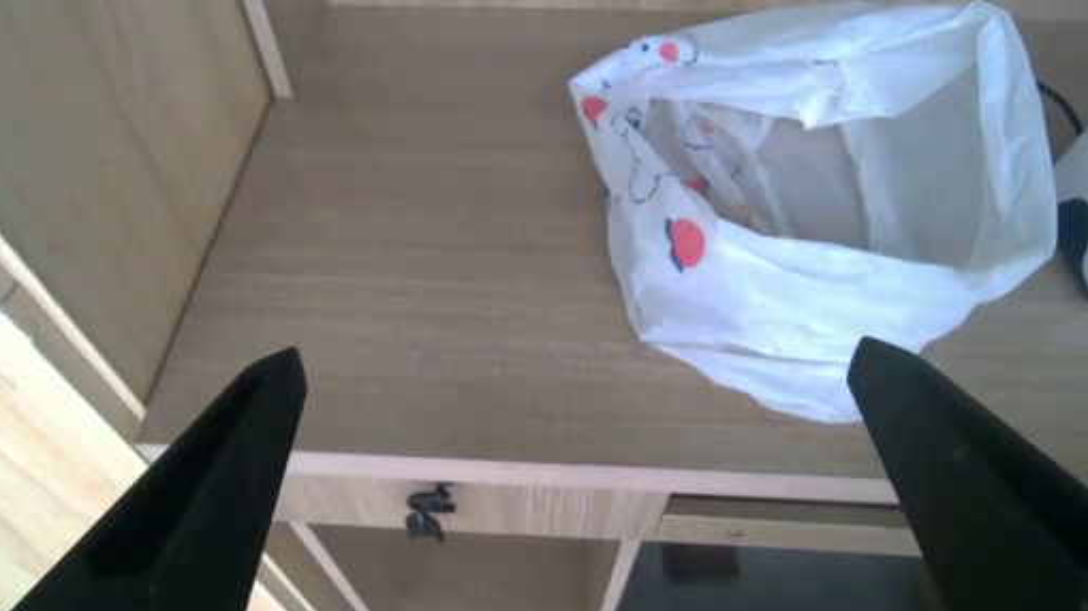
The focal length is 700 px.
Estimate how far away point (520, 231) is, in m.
0.489
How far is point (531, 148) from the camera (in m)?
0.537
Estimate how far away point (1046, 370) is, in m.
0.432
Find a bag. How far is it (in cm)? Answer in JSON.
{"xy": [809, 193], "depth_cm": 50.1}
